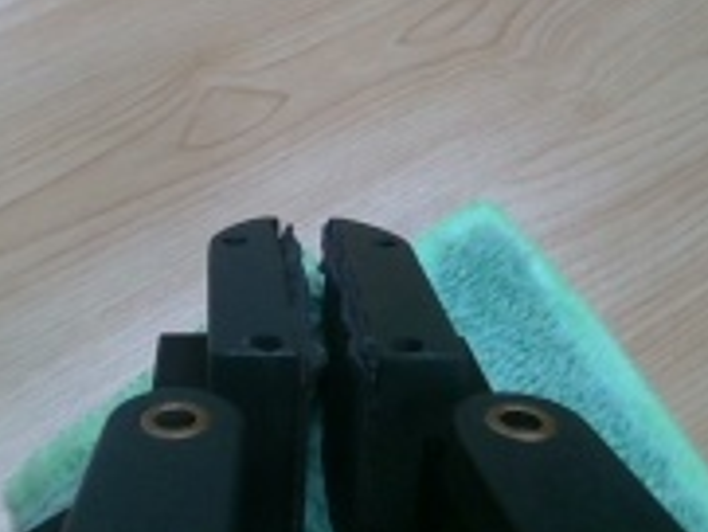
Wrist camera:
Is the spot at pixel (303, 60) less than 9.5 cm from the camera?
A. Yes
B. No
B

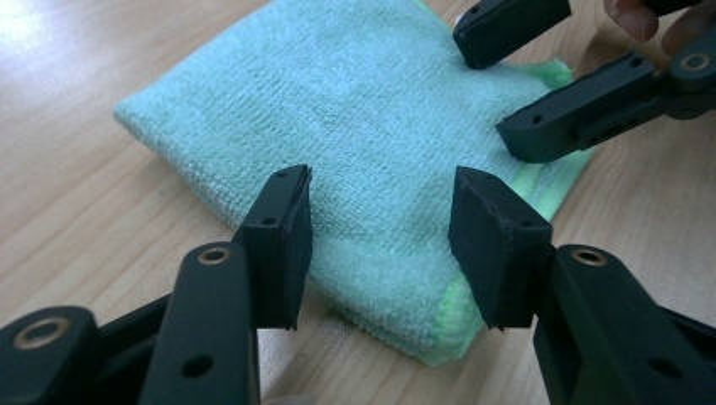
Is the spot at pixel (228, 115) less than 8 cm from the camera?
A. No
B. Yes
A

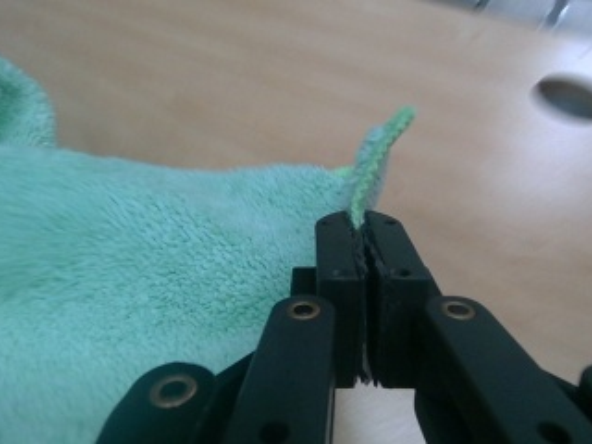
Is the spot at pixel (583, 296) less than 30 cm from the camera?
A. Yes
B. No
A

